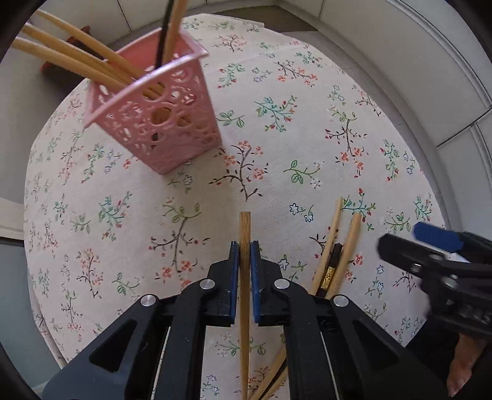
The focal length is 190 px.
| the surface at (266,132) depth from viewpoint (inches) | 6.9 |
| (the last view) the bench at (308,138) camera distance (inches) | 6.9 |
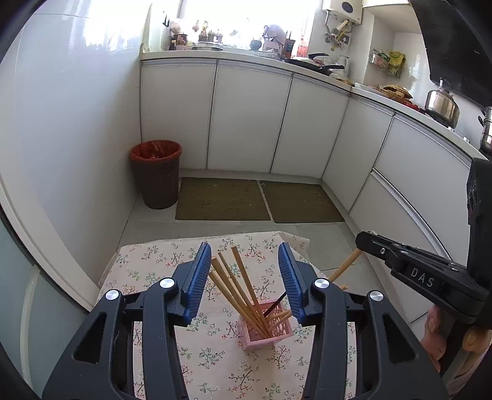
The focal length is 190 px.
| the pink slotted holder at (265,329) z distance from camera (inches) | 11.2 |
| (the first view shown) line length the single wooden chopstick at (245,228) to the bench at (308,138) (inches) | 4.4 |
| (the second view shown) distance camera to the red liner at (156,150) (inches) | 35.9 |
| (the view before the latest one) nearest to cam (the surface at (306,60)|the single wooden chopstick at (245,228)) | single wooden chopstick at (245,228) |
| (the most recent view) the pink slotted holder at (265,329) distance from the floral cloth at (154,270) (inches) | 11.2 |
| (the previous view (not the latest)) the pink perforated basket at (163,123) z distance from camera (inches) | 4.4 |
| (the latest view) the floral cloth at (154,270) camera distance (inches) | 15.6 |
